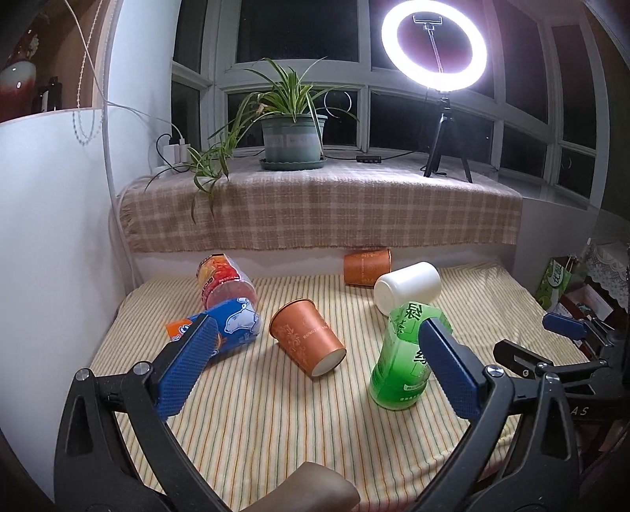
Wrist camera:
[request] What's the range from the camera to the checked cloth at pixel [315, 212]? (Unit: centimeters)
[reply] 41.8
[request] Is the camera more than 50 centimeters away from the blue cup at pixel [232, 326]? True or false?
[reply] false
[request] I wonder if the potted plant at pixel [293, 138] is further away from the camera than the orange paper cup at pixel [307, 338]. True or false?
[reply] true
